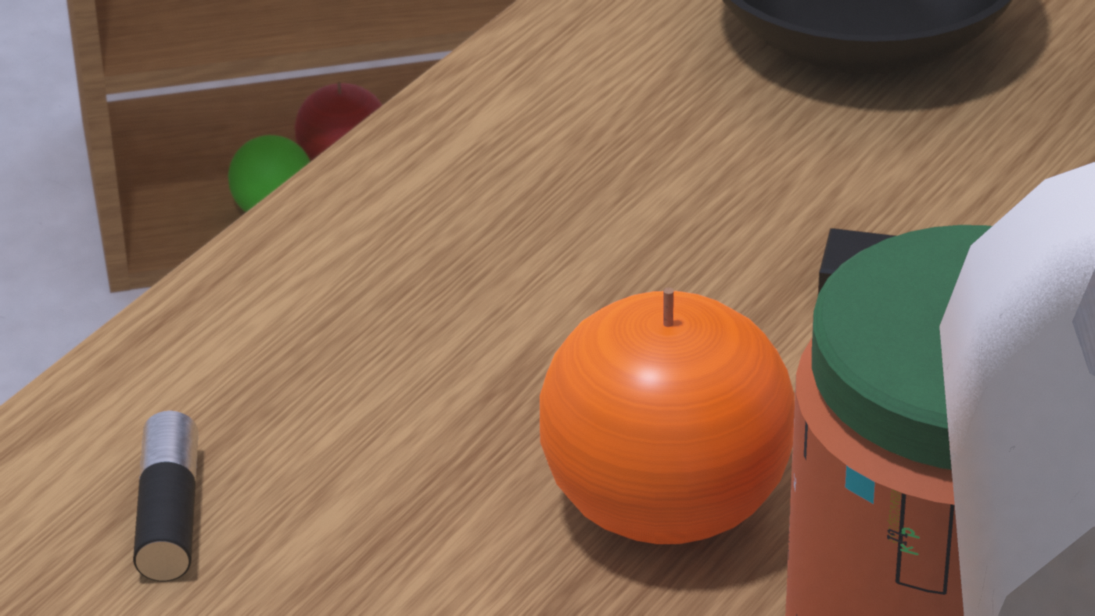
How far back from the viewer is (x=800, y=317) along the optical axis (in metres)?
0.83

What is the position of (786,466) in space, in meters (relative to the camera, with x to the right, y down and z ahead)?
(0.062, 0.041, 0.786)

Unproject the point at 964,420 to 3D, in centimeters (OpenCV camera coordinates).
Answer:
(7.8, 2.1, 56.8)

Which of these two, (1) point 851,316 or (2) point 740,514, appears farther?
(2) point 740,514

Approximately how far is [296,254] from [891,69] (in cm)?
19.1

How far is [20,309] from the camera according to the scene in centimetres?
233.9

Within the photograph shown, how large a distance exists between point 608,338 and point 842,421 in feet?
0.31

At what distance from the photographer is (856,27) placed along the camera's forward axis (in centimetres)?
94.5

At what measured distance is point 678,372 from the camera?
0.73 m

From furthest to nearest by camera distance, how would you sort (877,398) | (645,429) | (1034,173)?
(1034,173) > (645,429) > (877,398)

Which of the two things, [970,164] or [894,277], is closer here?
[894,277]

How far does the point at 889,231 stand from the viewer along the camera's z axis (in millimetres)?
867

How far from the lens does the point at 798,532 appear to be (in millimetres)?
694

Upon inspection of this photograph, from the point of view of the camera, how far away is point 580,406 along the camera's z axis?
733 mm

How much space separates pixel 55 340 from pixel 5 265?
0.11 meters

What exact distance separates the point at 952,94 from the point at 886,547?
28.6cm

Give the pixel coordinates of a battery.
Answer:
(166, 496)

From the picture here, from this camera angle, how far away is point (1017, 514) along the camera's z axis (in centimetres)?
52.5
